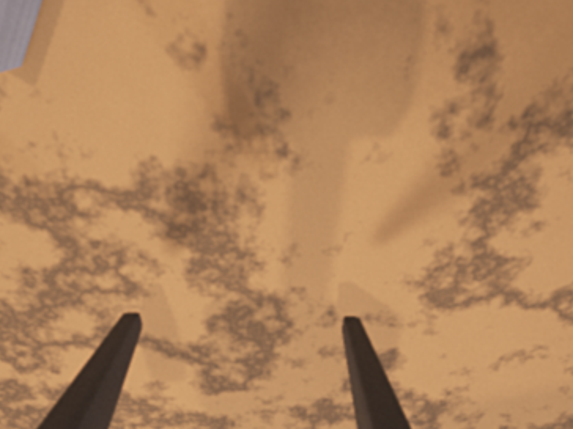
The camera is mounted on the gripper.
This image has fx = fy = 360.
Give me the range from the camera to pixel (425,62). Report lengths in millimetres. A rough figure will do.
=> 97
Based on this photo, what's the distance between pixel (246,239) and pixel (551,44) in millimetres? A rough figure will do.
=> 99
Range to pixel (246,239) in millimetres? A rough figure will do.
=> 121
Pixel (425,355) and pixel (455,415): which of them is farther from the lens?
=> pixel (455,415)
